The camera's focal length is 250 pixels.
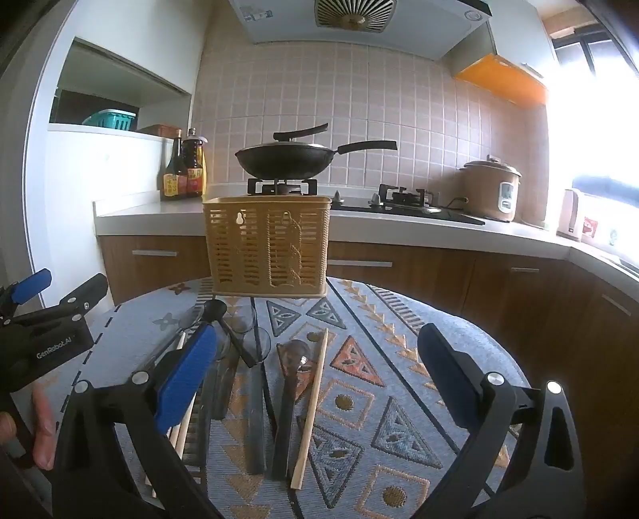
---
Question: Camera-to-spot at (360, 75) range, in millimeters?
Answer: About 847 millimetres.

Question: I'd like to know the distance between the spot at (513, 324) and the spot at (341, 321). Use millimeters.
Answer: Straight line: 654 millimetres.

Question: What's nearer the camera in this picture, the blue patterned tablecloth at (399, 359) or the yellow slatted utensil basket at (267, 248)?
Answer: The blue patterned tablecloth is closer.

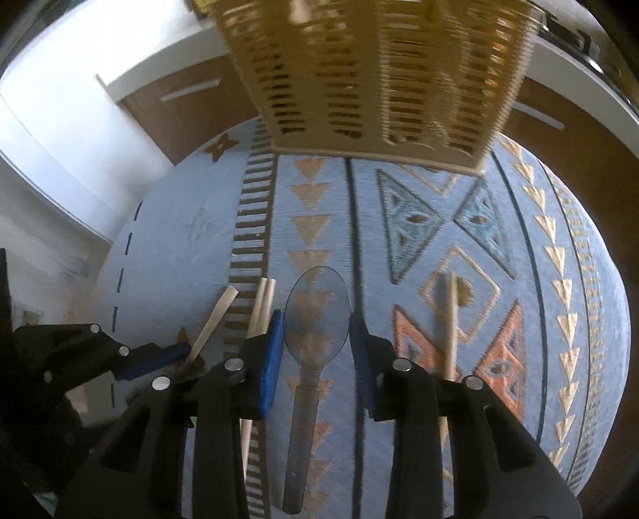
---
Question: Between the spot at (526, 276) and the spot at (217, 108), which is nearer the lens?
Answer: Looks like the spot at (526, 276).

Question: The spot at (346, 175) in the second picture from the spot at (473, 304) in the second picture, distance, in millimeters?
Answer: 126 millimetres

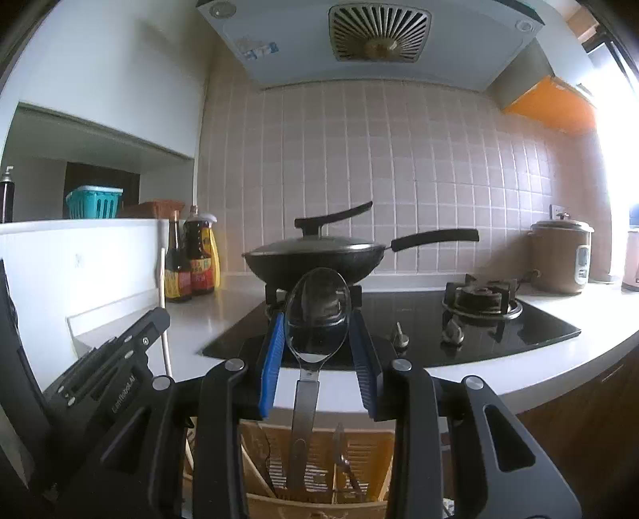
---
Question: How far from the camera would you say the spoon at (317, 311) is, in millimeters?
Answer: It's 126 millimetres away.

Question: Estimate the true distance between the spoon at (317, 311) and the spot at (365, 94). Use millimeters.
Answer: Roughly 876 millimetres.

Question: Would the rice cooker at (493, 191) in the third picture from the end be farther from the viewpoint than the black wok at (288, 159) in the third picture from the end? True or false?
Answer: true

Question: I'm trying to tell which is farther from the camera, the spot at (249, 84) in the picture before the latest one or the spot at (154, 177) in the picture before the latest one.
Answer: The spot at (154, 177) in the picture before the latest one is farther.

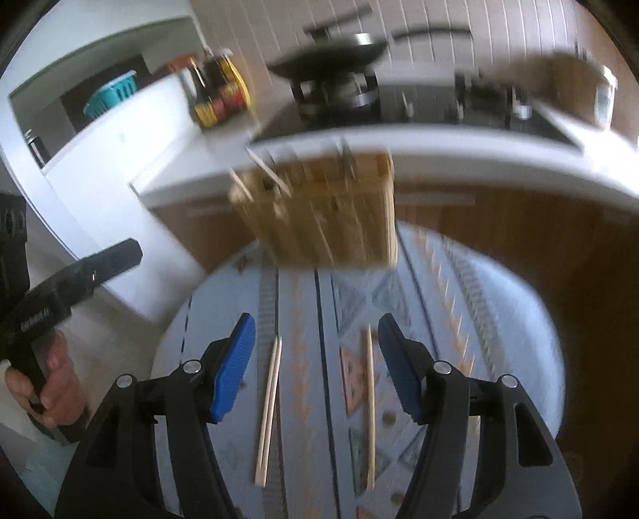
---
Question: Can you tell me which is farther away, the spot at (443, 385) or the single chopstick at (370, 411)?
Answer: The more distant is the single chopstick at (370, 411).

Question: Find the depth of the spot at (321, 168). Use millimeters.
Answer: 293 millimetres.

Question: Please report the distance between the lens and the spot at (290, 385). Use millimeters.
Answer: About 266 millimetres.

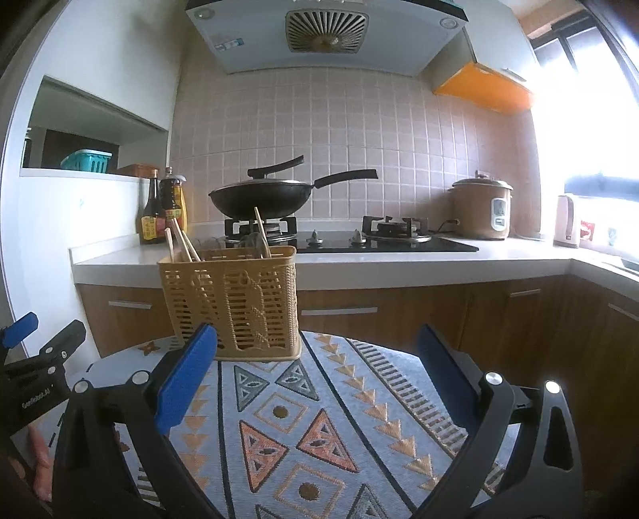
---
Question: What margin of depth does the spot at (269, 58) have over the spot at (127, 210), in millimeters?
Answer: My estimate is 116 millimetres.

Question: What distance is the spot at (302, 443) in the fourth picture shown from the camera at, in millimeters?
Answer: It's 219 millimetres away.

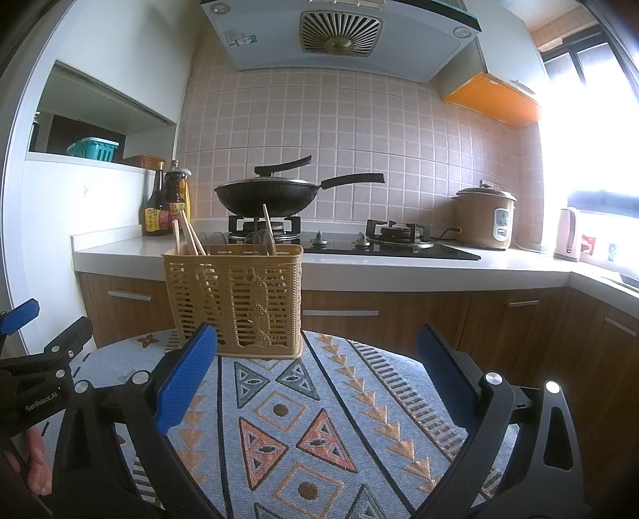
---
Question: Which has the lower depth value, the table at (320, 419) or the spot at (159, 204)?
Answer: The table at (320, 419) is nearer.

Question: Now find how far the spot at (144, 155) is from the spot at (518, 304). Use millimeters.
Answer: approx 1319 millimetres

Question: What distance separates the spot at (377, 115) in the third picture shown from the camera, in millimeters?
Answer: Roughly 729 millimetres.

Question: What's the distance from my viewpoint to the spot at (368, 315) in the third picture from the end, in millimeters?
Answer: About 295 millimetres.

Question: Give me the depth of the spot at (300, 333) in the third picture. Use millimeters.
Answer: The depth is 122 millimetres.

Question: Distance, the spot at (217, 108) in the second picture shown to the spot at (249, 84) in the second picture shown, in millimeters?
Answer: Straight line: 262 millimetres.

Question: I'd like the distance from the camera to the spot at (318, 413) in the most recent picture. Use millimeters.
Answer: 220 millimetres, roughly.

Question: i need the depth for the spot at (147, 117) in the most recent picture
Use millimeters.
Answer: The depth is 698 millimetres.

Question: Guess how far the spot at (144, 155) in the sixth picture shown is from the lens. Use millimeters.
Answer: Its depth is about 716 millimetres.

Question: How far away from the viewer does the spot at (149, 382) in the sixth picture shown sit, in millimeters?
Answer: Estimated at 60 millimetres.

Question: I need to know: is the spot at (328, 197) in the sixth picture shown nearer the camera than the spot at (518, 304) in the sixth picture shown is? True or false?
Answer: false

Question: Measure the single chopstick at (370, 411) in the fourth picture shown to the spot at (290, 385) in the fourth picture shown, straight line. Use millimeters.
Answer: Best guess: 100 millimetres.

